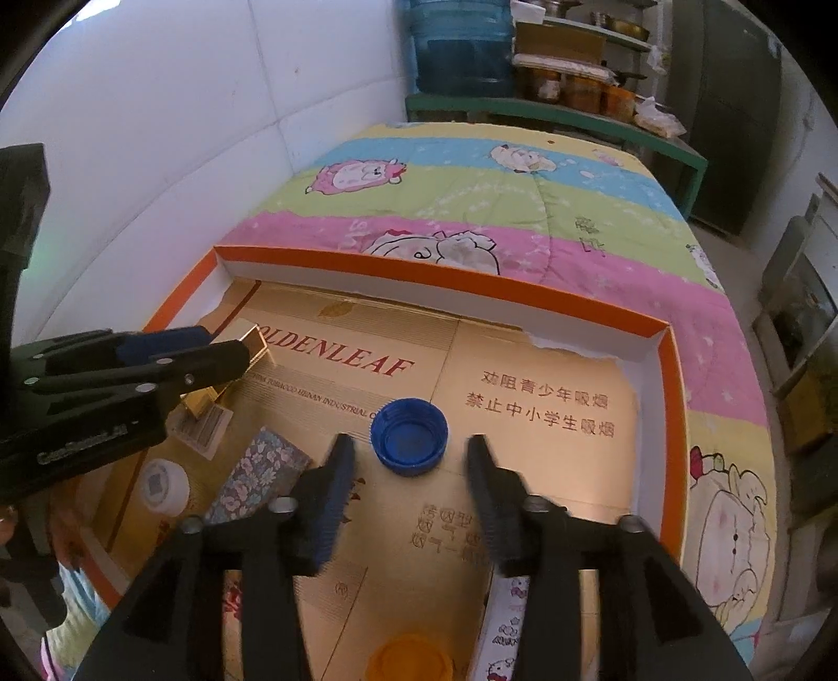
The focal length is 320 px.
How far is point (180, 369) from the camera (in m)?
0.10
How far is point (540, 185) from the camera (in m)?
0.28
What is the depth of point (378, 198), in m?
0.28
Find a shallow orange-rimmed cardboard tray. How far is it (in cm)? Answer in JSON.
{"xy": [571, 327], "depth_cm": 15.0}
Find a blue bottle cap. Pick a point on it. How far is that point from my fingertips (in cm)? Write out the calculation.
Where the fingertips would meet: pixel (415, 447), depth ~ 12.9 cm
Blue bottle cap: pixel (408, 431), depth ~ 12.9 cm
Ahead = object depth - fingertip depth = 12.9 - 12.9 = 0.0 cm
Right of the fingertips ~ -0.3 cm
Down from the fingertips ~ -0.7 cm
Straight-line distance = sqrt(ahead**2 + right**2 + down**2) = sqrt(0.0**2 + (-0.3)**2 + (-0.7)**2) = 0.8 cm
